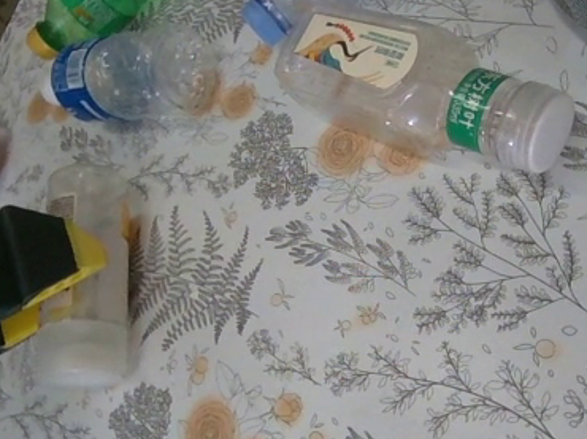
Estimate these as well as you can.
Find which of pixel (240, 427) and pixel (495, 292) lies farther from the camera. Pixel (240, 427)
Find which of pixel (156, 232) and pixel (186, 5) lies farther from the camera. Pixel (186, 5)
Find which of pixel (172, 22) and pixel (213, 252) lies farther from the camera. Pixel (172, 22)
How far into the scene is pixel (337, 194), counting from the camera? 14.9 in
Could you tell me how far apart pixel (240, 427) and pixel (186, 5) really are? 13.9 in
